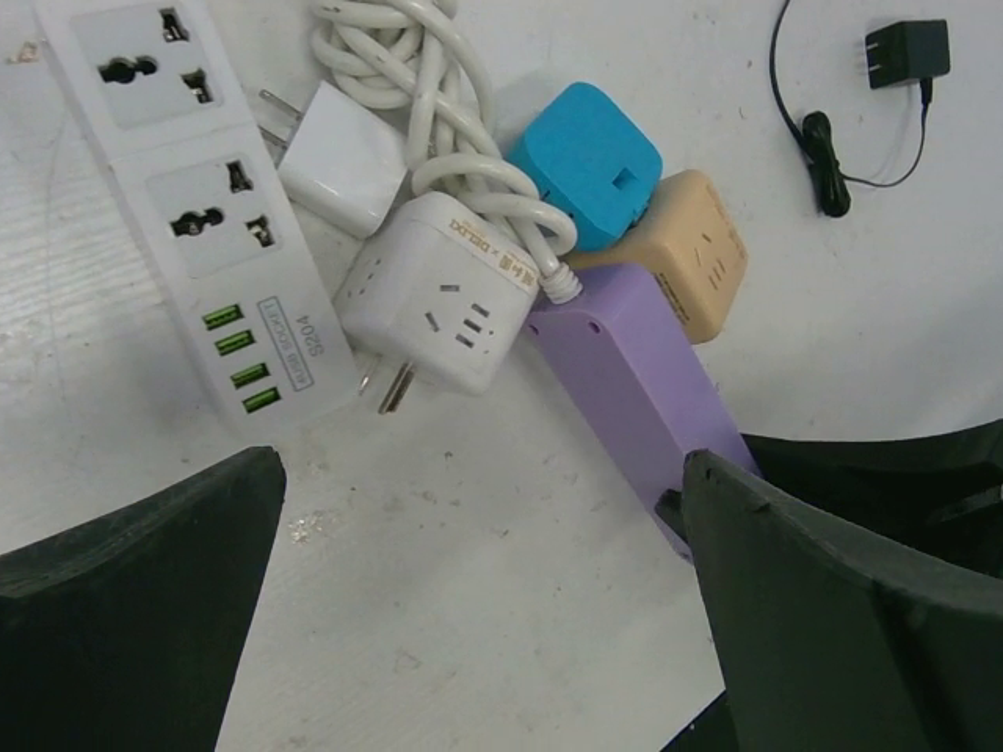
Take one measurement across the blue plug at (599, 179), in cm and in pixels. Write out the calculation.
Physical span: about 5.9 cm
Endpoints: (539, 116), (637, 219)
Span in the image = sqrt((637 - 539)^2 + (219 - 116)^2) = 142 px
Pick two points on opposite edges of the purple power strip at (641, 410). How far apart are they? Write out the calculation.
Physical span: about 5.4 cm
Endpoints: (600, 437), (704, 370)
Span in the image = sqrt((704 - 600)^2 + (437 - 370)^2) = 124 px
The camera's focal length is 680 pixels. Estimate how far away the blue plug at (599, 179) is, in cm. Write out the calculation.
Distance from the camera = focal length * physical span / span in the image = 680 * 5.9 / 142 = 28.3 cm
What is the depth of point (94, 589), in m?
0.083
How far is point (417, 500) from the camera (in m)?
0.302
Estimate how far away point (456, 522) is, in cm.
31.3
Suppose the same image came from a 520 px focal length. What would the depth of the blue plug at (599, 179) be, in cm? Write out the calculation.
Distance from the camera = focal length * physical span / span in the image = 520 * 5.9 / 142 = 21.6 cm
